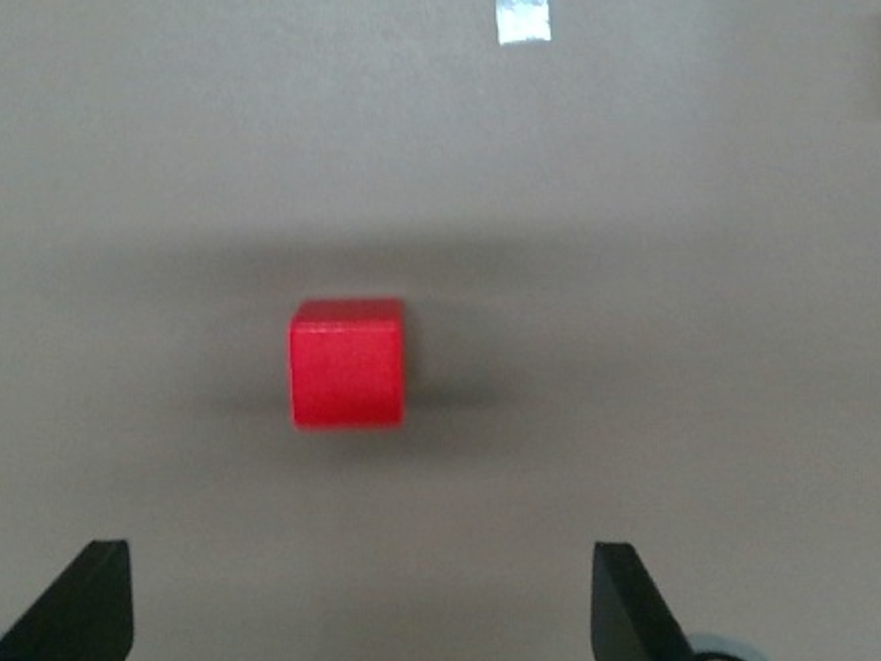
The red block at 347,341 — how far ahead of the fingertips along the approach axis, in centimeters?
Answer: Around 17.7 centimeters.
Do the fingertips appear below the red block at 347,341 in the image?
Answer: Yes.
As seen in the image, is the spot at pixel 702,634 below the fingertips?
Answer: Yes.
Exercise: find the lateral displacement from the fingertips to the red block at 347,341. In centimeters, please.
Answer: Left by 1.9 centimeters.
